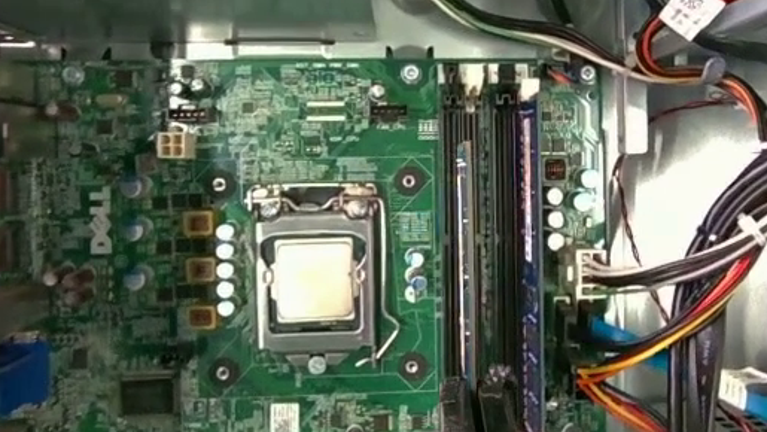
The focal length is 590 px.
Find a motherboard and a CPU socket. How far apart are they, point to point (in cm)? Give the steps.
Motherboard: at (258, 252), depth ~ 22.9 cm
CPU socket: at (322, 234), depth ~ 23.2 cm
Offset in the image plane ~ 2.5 cm
Depth offset = 23.2 - 22.9 = 0.3 cm
Straight-line distance = sqrt(offset in the image plane**2 + depth offset**2) = sqrt(2.5**2 + 0.3**2) = 2.5 cm
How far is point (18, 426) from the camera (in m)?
0.225
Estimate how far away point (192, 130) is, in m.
0.233
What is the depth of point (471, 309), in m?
0.234
